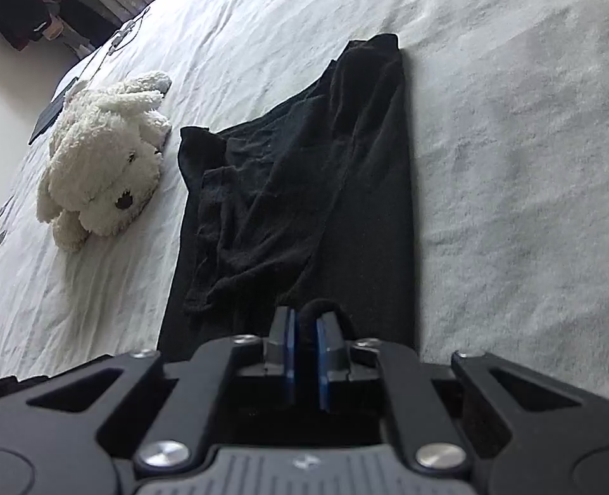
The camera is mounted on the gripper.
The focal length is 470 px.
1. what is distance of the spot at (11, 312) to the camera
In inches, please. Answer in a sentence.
The spot at (11, 312) is at a depth of 24.8 in.
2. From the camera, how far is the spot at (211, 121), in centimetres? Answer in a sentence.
The camera sees the spot at (211, 121) at a depth of 48.1 cm.
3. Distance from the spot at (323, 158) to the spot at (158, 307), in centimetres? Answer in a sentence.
The distance separating the spot at (158, 307) and the spot at (323, 158) is roughly 18.1 cm.
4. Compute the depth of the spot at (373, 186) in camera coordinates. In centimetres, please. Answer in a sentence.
The estimated depth of the spot at (373, 186) from the camera is 26.2 cm.
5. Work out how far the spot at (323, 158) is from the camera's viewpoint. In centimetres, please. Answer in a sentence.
From the lens, the spot at (323, 158) is about 29.4 cm away.
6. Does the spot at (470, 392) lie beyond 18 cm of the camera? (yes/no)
No.
